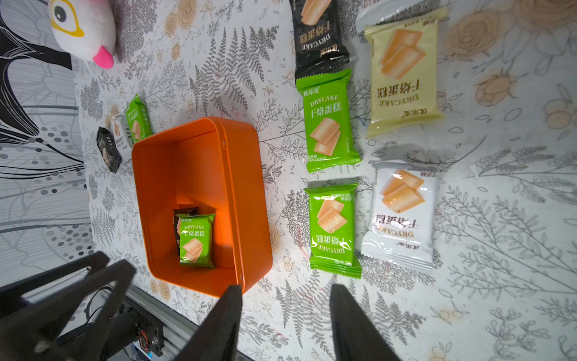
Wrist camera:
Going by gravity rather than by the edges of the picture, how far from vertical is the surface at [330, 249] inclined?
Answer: 88 deg
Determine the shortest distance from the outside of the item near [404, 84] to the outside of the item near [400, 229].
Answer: 20 millimetres
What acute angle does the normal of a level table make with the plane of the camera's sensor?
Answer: 60 deg
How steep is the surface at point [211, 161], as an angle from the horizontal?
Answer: 2 deg
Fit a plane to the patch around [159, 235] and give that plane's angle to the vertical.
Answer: 0 deg
